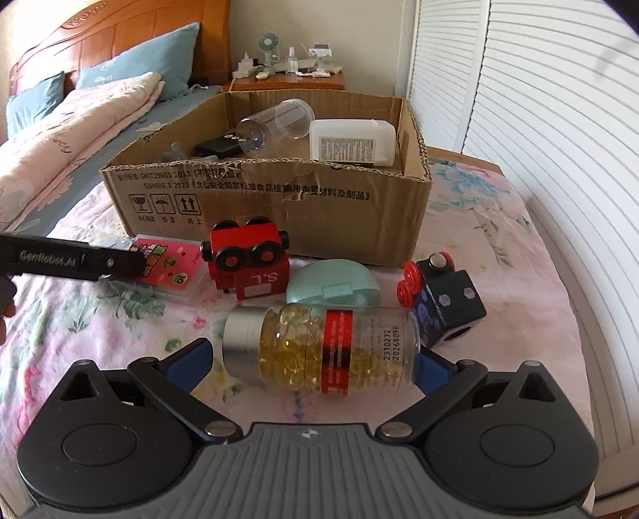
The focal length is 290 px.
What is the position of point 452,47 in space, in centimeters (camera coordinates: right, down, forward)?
(44.4, -70.4, 64.3)

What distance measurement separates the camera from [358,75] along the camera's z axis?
1.201m

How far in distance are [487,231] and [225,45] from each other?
129.0 centimetres

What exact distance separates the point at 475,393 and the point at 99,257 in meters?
0.192

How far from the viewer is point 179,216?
0.692ft

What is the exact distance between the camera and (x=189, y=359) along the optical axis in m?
0.106

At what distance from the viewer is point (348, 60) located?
1.146 metres

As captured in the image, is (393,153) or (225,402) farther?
(393,153)

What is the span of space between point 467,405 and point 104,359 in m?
0.206

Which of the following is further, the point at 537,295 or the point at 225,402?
the point at 537,295

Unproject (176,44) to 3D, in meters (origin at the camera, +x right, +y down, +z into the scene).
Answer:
(-0.539, -0.934, 0.846)

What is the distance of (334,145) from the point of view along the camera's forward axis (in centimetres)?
26.3

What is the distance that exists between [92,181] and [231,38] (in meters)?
1.051

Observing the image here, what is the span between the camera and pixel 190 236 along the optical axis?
0.224m

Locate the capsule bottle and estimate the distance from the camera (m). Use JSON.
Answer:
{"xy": [320, 347], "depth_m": 0.127}

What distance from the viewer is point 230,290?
8.00 inches

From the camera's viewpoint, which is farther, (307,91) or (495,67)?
(495,67)

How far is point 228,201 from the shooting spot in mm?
191
